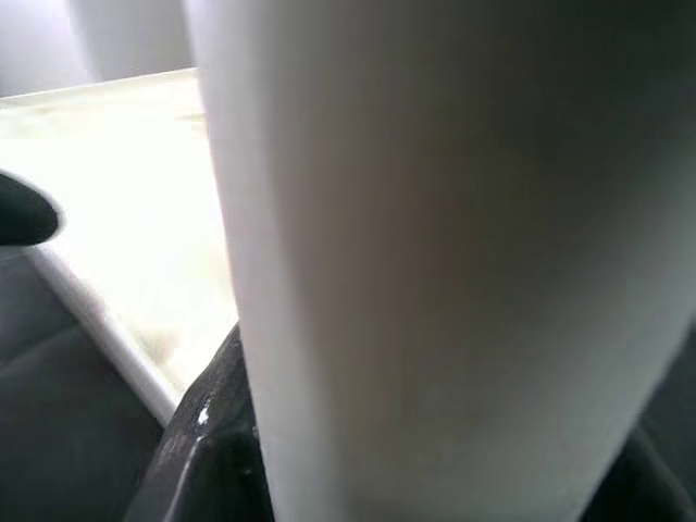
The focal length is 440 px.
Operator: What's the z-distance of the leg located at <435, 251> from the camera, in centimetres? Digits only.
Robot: 3.7
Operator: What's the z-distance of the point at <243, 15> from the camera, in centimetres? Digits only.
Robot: 3.9
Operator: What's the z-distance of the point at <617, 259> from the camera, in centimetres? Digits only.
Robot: 3.7
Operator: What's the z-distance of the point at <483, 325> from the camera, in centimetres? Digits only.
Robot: 3.8
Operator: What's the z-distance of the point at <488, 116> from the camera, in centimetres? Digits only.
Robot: 3.4
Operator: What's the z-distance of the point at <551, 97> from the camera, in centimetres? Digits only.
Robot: 3.3
